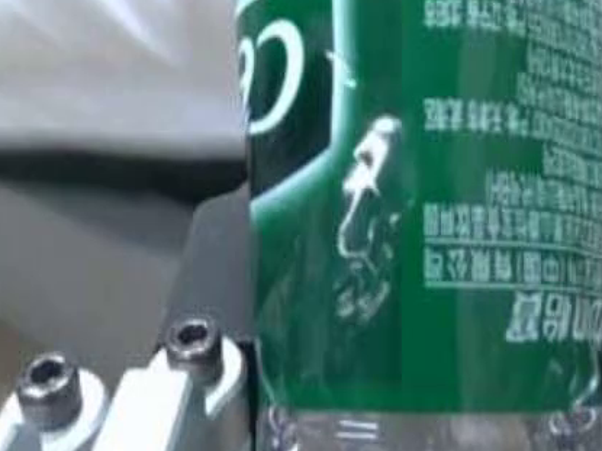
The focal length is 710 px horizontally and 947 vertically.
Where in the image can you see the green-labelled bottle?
[419, 55]

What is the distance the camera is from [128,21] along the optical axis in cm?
43.5

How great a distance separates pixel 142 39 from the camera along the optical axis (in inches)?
17.37

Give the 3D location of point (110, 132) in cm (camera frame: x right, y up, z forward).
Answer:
(-13.3, 4.9, 49.8)

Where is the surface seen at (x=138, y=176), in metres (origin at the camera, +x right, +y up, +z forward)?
(-0.127, 0.030, 0.558)

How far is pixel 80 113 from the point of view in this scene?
493 mm

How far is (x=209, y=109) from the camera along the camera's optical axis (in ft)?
1.51

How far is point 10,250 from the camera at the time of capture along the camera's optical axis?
67.2 cm

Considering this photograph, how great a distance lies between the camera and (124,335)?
25.64 inches

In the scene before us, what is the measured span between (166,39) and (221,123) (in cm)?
5.6

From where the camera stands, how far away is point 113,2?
43.0cm

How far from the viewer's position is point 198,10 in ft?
1.37
